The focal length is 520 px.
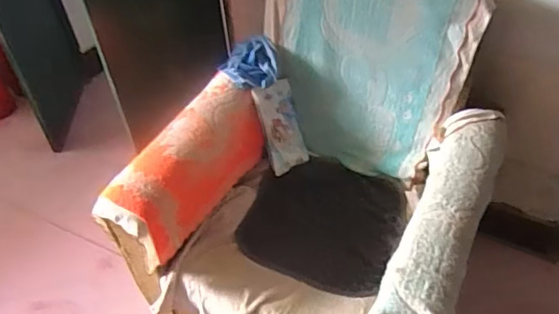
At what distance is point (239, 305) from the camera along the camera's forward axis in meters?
1.100

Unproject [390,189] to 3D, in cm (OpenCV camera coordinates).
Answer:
(28.0, 8.3, 129.2)

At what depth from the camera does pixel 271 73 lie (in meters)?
1.300

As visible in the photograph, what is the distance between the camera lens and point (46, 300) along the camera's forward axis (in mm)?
1523

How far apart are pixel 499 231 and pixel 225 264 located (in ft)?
2.864

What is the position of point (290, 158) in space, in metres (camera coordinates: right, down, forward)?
(0.029, 0.004, 1.333)

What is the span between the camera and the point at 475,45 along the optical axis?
1.110 m

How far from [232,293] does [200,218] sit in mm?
194

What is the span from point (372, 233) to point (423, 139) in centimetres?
26.2

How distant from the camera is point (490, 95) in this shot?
1.335 m

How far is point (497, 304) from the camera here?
4.700 ft

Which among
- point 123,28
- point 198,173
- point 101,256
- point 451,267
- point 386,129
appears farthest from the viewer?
point 101,256

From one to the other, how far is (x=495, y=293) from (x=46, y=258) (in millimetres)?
1343

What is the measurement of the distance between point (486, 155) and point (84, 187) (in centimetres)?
131.8

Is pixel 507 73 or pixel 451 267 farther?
pixel 507 73

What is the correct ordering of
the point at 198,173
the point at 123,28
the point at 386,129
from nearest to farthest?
1. the point at 198,173
2. the point at 386,129
3. the point at 123,28

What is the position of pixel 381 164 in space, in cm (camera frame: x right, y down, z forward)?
(26.1, 1.8, 131.3)

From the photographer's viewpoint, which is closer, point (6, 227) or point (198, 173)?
point (198, 173)

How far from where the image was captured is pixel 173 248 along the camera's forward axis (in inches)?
45.53

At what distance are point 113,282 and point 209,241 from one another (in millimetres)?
520

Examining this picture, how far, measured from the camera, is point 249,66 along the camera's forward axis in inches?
51.55

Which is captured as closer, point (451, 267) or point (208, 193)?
point (451, 267)

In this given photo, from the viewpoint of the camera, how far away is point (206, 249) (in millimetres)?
1192
